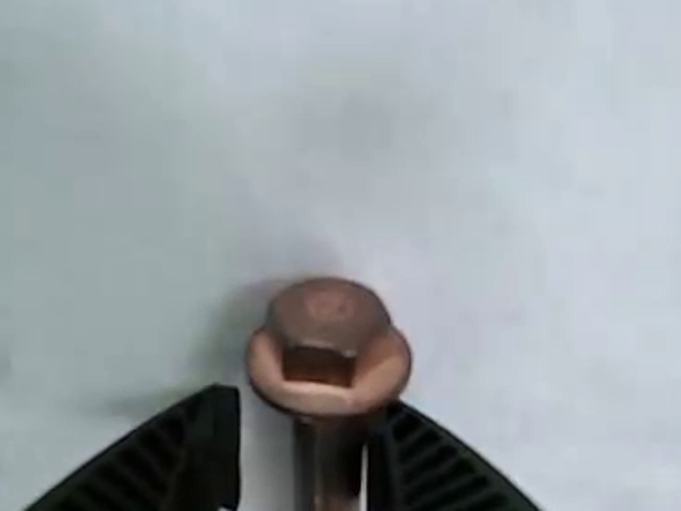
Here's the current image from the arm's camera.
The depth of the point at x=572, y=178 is 0.130 metres.
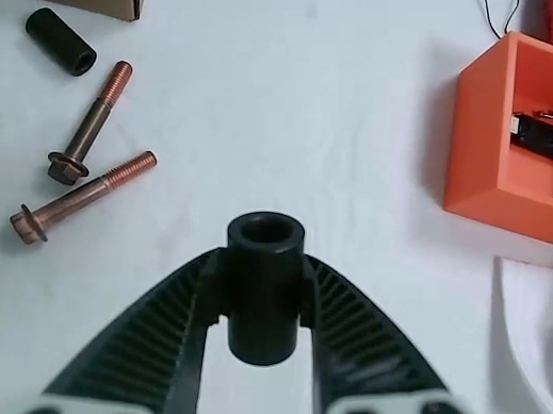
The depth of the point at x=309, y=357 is 0.249 metres.
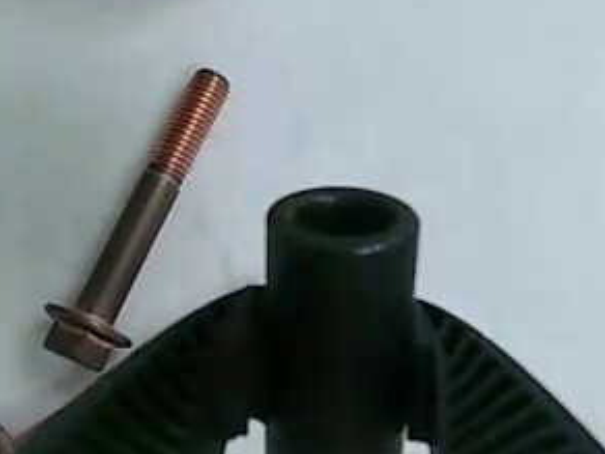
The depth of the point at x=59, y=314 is 0.207 metres.
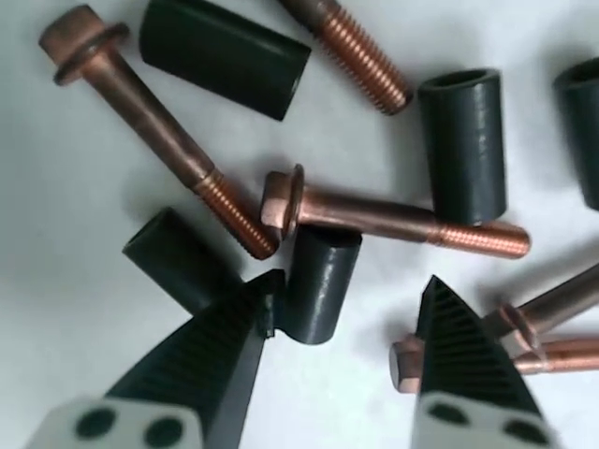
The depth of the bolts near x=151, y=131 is 0.098 metres.
